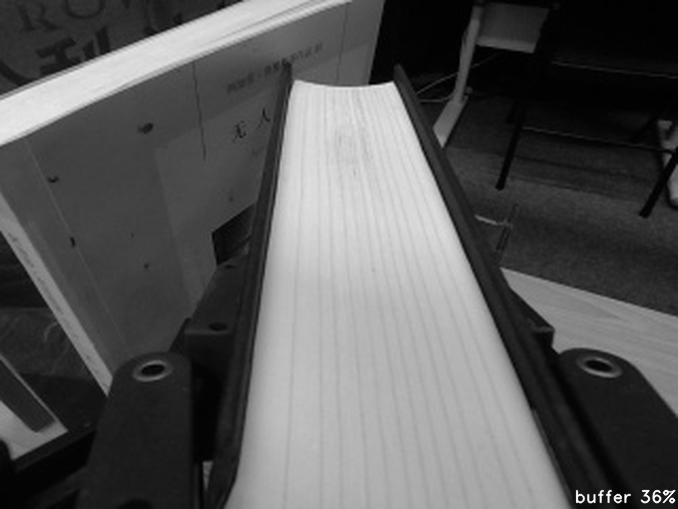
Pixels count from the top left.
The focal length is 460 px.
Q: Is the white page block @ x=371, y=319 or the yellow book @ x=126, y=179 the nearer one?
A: The white page block
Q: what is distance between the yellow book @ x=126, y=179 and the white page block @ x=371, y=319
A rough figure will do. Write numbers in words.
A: Four inches
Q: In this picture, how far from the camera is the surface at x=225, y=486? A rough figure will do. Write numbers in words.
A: Two inches
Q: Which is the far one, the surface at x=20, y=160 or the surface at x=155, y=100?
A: The surface at x=155, y=100
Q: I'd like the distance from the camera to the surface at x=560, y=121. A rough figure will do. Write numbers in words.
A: Seventy-three inches
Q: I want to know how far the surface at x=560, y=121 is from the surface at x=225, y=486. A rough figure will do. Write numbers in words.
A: Eighty-one inches
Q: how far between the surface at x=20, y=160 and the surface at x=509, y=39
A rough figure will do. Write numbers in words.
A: Seventy-two inches
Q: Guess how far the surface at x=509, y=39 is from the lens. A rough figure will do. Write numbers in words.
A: Sixty-five inches
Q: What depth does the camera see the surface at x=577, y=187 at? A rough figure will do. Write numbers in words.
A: Sixty-two inches
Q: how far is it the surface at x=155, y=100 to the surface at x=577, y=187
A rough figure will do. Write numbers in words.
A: Sixty-six inches
